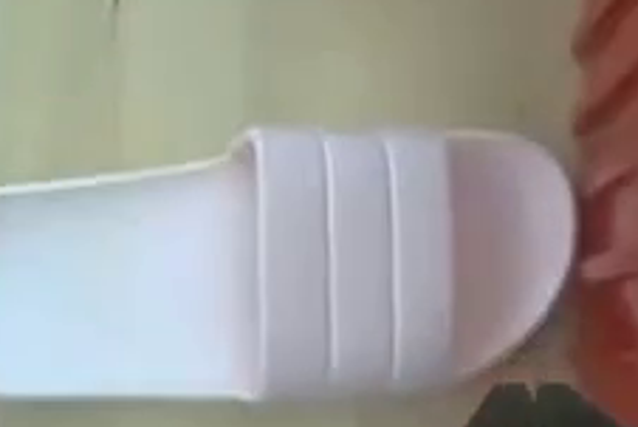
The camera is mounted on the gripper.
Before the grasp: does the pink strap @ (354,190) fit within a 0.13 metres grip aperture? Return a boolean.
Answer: true
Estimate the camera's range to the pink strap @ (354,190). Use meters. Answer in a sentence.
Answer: Its depth is about 0.33 metres.
